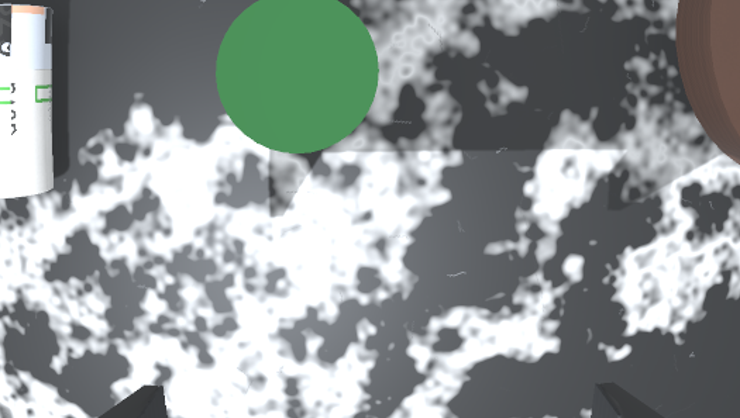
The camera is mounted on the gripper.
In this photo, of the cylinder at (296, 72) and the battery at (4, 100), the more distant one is the battery.
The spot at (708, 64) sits 17.6 centimetres from the camera.
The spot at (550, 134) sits 20.1 centimetres from the camera.
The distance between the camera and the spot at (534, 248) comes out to 21.0 centimetres.
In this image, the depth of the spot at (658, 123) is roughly 20.1 centimetres.
